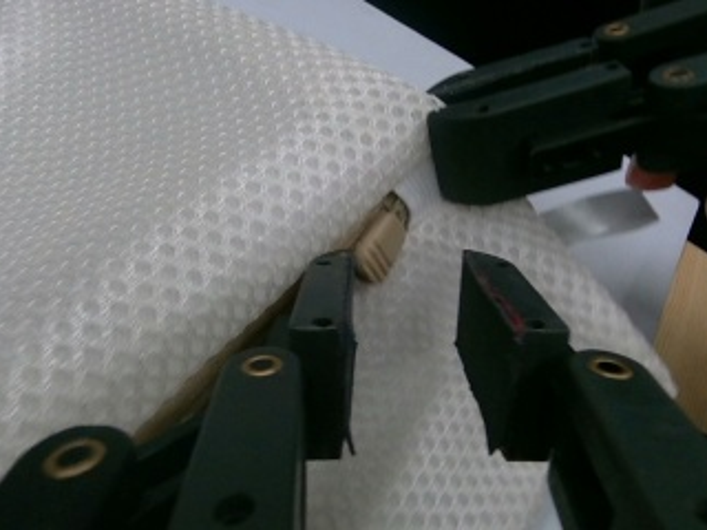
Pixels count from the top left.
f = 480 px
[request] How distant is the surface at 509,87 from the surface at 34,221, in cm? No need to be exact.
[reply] roughly 14 centimetres
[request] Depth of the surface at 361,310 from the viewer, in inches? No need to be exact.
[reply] roughly 5 inches
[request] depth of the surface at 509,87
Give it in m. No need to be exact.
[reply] roughly 0.13 metres
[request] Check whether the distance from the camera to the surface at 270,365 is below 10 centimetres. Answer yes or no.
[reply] yes
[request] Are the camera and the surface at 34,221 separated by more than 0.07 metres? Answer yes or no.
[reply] yes
